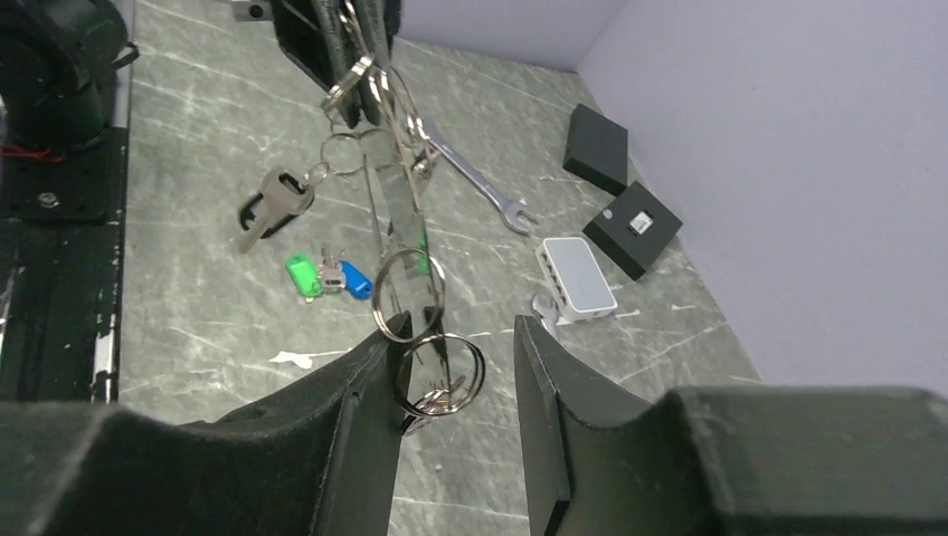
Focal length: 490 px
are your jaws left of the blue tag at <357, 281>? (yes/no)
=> No.
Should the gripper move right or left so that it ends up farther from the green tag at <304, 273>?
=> Right.
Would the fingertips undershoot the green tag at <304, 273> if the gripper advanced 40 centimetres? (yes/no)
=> No.
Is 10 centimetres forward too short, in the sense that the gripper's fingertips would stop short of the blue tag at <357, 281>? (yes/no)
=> Yes.
